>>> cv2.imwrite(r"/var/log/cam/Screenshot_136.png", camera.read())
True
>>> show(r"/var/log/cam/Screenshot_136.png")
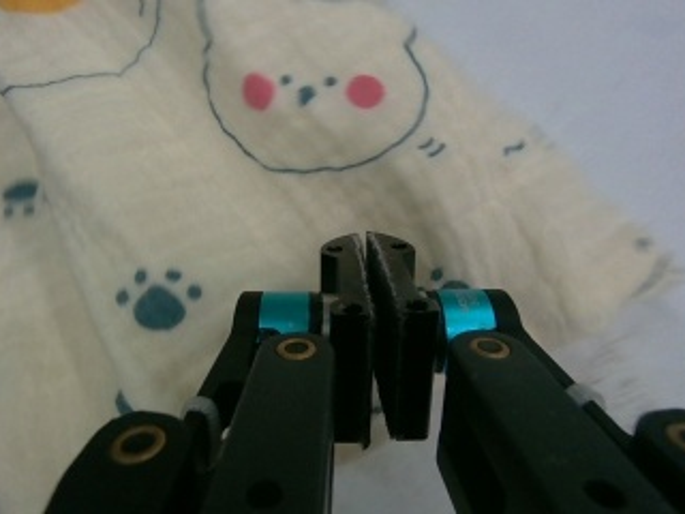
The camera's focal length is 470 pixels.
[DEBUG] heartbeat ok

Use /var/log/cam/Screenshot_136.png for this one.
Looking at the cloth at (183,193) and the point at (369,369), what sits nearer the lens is the point at (369,369).
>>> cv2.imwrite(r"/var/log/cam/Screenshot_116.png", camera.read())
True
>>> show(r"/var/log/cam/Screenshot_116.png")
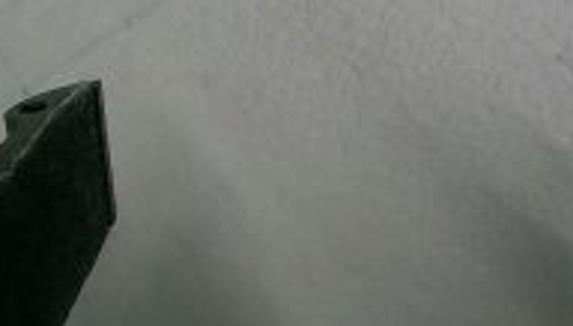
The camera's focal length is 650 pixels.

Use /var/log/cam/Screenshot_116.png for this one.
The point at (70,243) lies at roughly 9 centimeters from the camera.
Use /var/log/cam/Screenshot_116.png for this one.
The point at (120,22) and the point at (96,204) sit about 4 centimeters from each other.
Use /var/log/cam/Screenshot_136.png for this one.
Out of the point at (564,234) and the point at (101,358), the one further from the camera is the point at (564,234).
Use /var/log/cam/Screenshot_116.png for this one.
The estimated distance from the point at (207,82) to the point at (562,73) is 7 centimeters.
